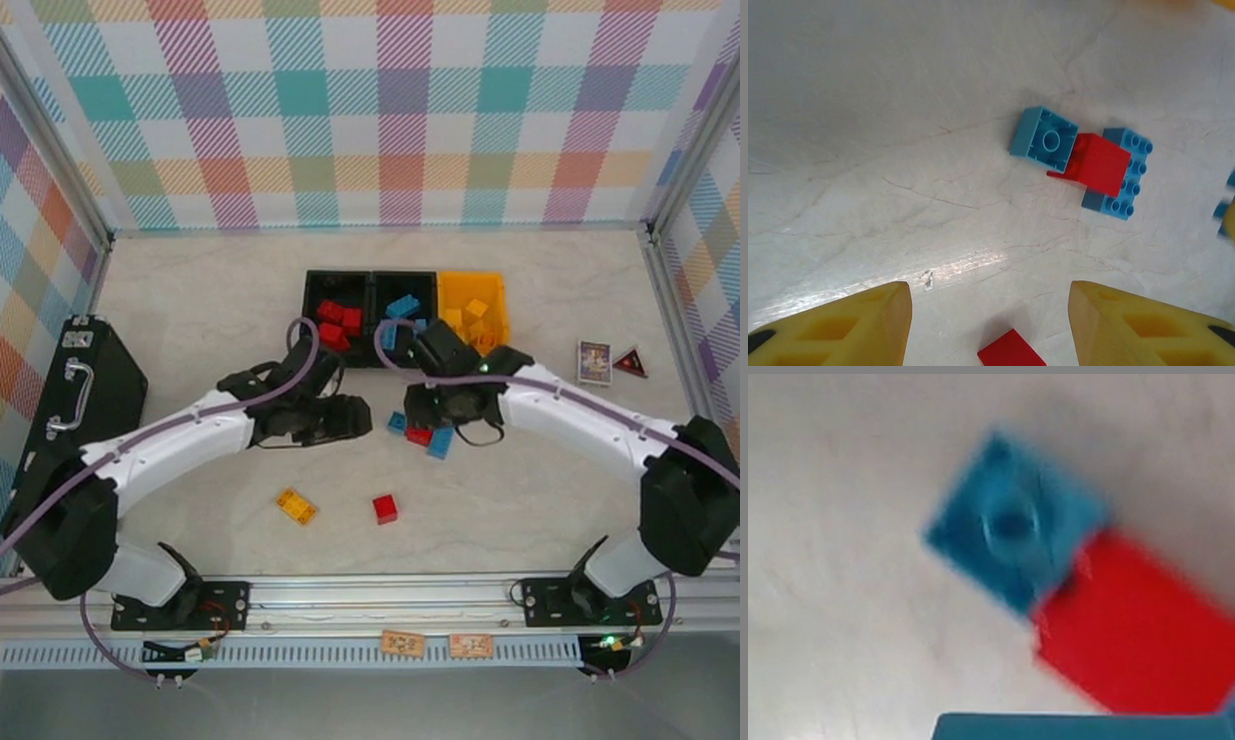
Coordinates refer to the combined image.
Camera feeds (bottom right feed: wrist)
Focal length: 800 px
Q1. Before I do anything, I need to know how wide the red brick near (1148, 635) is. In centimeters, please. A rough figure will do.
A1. approx. 4 cm

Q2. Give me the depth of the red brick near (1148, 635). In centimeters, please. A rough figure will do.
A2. approx. 16 cm

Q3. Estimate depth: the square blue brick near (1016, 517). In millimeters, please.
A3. approx. 179 mm

